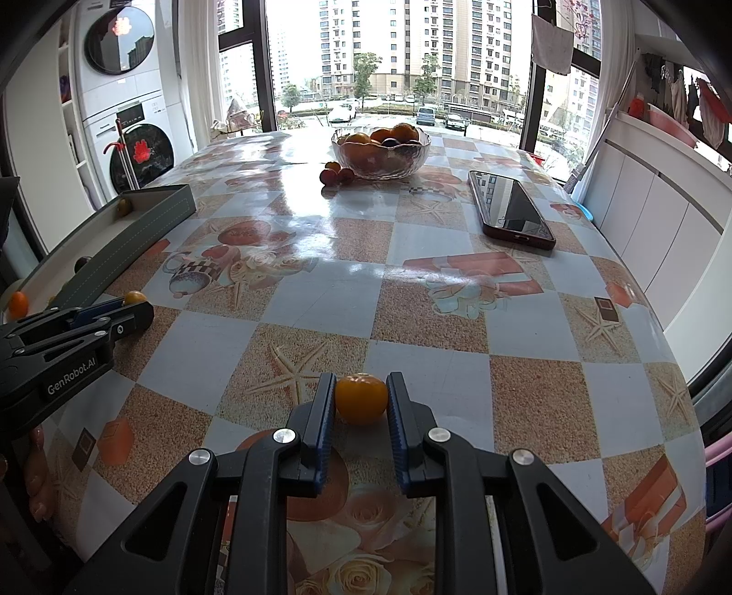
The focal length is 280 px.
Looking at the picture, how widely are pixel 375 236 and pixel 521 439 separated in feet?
0.578

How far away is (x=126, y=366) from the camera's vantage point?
0.442ft

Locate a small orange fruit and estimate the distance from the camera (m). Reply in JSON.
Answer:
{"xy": [360, 397], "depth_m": 0.103}

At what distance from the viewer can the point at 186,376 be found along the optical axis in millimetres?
133

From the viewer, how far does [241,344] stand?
0.490 feet

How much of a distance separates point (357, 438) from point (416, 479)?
0.053 meters

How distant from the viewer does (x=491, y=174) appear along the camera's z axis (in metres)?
0.314

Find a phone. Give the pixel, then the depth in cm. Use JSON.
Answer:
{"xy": [510, 208], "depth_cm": 24.4}

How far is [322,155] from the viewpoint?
38.9cm

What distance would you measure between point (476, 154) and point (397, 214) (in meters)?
0.304

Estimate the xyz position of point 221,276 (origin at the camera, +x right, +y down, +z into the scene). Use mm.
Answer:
(-102, -27, 191)

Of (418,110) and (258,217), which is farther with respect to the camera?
(418,110)

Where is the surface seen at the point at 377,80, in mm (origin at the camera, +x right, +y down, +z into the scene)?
(205, -2529, 2293)

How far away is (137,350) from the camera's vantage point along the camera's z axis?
0.144 metres

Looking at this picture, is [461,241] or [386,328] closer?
[386,328]

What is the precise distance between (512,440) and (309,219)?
22.8 centimetres

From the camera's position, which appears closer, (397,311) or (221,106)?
(397,311)

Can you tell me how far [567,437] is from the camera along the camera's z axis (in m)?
0.102

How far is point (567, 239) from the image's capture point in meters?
0.223
